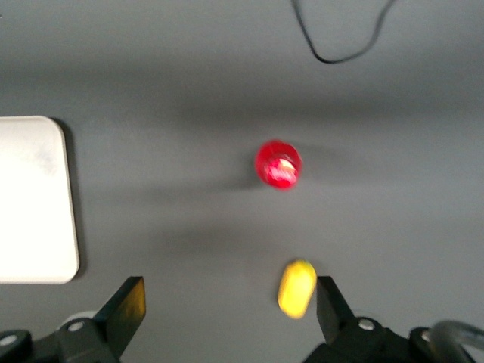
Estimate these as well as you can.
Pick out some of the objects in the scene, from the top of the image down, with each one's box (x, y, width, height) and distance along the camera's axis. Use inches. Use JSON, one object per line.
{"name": "white rectangular tray", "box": [0, 116, 79, 168], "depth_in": 18.1}
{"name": "yellow plastic capsule", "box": [278, 260, 39, 59], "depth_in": 16.0}

